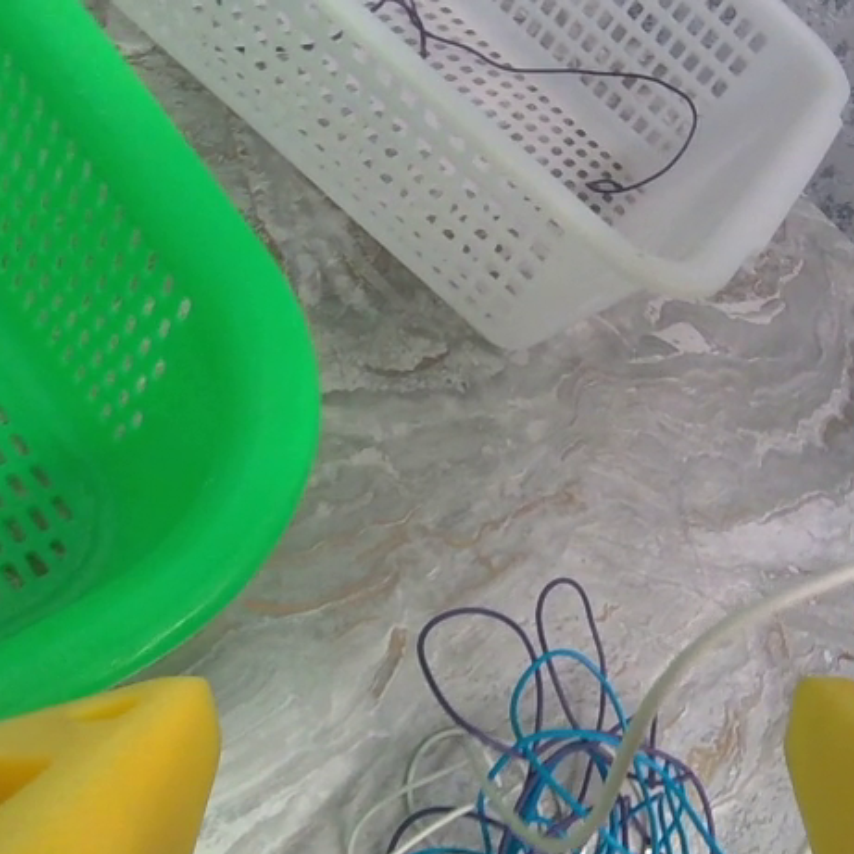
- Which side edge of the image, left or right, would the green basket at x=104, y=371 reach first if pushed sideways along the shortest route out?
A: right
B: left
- B: left
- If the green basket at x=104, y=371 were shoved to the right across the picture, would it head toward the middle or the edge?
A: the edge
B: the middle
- B: the middle
